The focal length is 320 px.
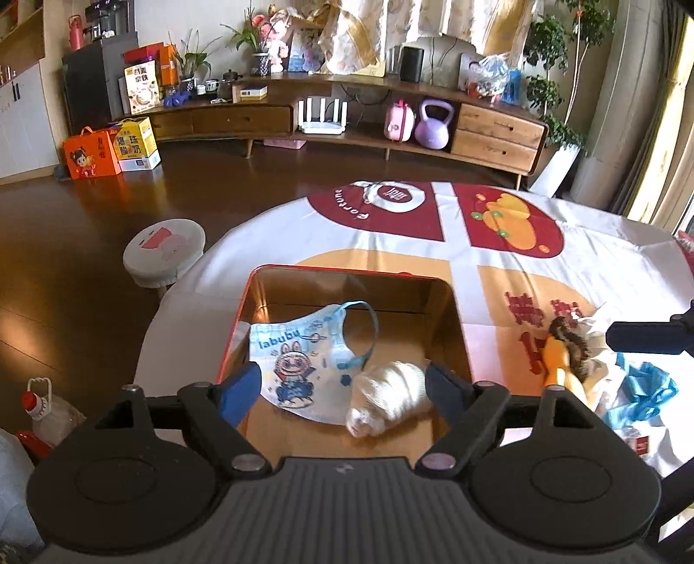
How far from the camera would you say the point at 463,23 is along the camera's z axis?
3.823 feet

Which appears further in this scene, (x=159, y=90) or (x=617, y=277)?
(x=159, y=90)

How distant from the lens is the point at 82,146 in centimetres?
140.7

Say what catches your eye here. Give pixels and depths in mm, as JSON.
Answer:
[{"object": "pale blue mask", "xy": [299, 360], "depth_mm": 266}, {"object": "plain white cloth roll", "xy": [391, 397], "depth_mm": 214}, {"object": "red-rimmed tin", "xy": [432, 318], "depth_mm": 313}]

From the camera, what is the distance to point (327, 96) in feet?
5.039

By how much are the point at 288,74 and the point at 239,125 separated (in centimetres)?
38.5

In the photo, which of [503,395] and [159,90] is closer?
[503,395]

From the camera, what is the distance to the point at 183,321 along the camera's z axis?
315mm

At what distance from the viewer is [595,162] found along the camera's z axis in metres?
1.384

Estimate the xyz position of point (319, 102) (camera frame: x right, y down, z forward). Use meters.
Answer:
(-0.136, -1.019, 1.561)

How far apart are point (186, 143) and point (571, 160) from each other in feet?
7.969

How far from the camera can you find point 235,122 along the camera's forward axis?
151.1 cm

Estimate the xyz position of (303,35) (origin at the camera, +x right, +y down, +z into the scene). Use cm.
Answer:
(-22.3, -140.9, 138.9)

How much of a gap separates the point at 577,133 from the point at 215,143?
7.294 ft

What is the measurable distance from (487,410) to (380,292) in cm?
23.0

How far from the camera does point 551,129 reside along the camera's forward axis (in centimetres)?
133.8

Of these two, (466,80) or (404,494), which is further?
(466,80)

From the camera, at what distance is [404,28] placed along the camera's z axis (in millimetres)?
1244
